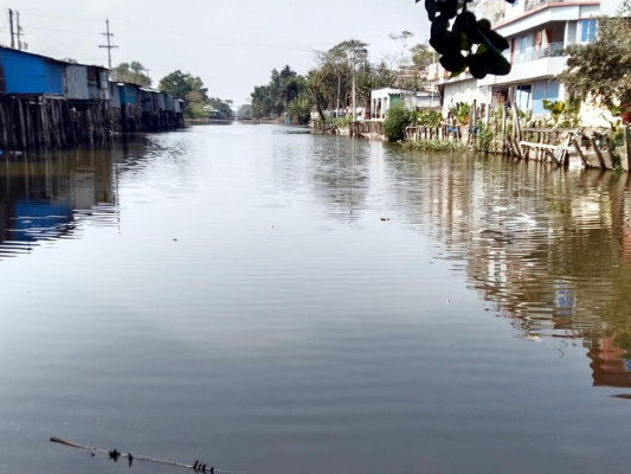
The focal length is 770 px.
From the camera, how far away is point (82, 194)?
689 inches

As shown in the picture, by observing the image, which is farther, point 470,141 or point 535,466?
point 470,141

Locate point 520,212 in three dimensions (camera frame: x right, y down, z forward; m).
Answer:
(3.97, -0.47, 14.78)

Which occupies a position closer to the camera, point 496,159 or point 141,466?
point 141,466

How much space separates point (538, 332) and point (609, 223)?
7263 mm

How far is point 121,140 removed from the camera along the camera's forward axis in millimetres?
46423

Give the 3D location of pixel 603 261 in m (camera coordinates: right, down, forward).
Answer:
(3.78, 0.32, 9.99)

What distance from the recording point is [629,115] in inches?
1110

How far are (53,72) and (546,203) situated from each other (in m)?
26.2

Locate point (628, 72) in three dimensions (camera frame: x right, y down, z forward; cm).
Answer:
(899, -471, 2182)

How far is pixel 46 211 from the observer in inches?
579

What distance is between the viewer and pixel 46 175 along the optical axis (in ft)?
71.3

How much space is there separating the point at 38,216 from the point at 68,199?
2.64 m

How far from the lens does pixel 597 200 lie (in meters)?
16.5

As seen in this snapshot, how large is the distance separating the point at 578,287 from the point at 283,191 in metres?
10.9

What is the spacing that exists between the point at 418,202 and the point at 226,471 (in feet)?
41.0

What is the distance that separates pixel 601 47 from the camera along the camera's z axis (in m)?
21.7

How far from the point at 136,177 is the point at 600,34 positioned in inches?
553

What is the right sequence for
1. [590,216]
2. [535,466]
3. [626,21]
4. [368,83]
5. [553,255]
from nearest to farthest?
[535,466], [553,255], [590,216], [626,21], [368,83]

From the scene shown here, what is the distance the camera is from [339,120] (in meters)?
65.8

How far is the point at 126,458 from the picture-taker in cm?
456

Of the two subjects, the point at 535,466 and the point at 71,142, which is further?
the point at 71,142

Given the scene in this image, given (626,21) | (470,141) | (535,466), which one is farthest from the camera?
(470,141)
